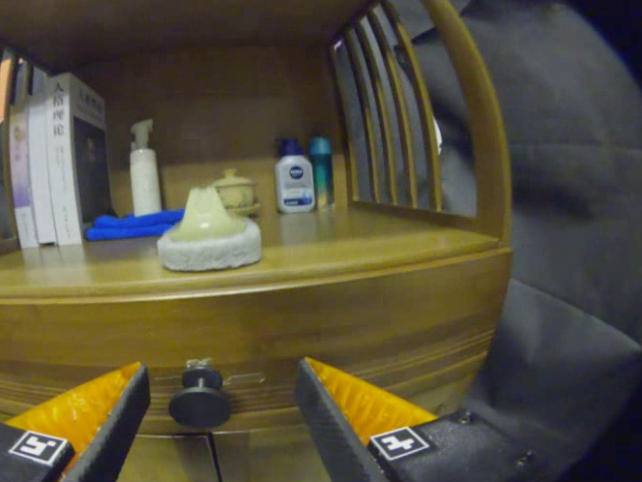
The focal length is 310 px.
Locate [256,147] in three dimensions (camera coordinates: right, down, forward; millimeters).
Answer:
(-103, -185, 508)

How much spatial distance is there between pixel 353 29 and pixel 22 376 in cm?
66.2

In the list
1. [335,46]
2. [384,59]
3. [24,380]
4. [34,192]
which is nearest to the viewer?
[24,380]

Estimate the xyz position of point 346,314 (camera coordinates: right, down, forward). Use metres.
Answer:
(0.019, 0.055, 0.203)

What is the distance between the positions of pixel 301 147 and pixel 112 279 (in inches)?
17.27

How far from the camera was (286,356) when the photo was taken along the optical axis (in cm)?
19.7

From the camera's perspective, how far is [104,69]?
38.0 cm

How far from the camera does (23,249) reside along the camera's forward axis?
26.7cm

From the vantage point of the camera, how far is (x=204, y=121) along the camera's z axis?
0.47 meters

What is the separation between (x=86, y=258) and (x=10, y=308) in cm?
10.4

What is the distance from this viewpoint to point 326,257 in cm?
22.0

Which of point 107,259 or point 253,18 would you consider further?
point 253,18

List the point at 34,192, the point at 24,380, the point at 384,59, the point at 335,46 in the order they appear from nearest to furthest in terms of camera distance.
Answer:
the point at 24,380
the point at 34,192
the point at 384,59
the point at 335,46

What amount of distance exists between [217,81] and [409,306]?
506mm

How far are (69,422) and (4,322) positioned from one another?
0.15 meters

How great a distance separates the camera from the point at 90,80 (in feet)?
1.23

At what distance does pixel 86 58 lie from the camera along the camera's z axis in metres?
0.34

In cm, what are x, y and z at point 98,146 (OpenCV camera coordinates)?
(-33.7, -17.9, 37.6)

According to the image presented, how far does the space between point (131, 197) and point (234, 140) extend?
8.33 inches

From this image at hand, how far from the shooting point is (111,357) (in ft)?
0.52

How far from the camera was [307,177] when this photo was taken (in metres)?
0.51

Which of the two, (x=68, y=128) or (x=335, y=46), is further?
(x=335, y=46)

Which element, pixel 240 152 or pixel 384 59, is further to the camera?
pixel 240 152
